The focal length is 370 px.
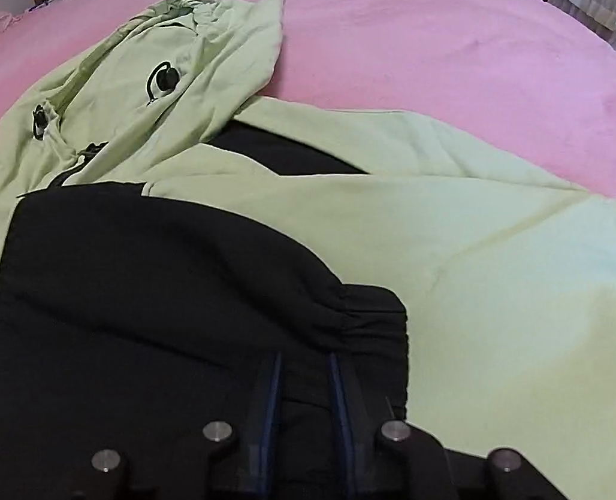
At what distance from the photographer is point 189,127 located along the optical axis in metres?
0.182

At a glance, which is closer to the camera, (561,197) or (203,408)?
(203,408)

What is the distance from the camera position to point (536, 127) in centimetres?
21.2

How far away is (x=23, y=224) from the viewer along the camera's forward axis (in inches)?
5.29

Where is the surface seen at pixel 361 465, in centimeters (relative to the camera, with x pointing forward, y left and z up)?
(6.7, -1.1, -4.5)

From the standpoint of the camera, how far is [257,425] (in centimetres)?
7.9

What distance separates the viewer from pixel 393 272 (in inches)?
5.27

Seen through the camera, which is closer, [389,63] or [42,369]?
[42,369]

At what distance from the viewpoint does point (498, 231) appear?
142mm

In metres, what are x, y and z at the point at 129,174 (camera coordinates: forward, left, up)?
(0.171, 0.092, 0.040)

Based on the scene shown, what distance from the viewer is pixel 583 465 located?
0.258ft

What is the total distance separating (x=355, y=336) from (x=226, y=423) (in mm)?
54

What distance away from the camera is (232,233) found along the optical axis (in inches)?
5.24

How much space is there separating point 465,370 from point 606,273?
0.291 ft

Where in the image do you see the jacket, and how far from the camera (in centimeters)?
(515, 272), 13.0 centimeters

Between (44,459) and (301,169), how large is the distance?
0.162m

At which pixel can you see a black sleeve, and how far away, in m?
(163,284), 0.129 m

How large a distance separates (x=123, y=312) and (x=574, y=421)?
16.6 cm

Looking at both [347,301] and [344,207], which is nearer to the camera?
[347,301]
